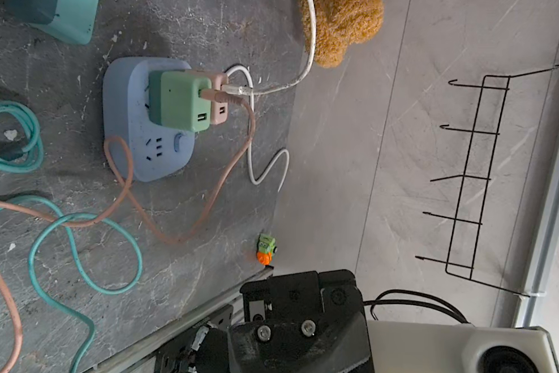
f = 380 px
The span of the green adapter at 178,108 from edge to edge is 5.1 cm.
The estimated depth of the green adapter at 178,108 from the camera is 30.0 cm.
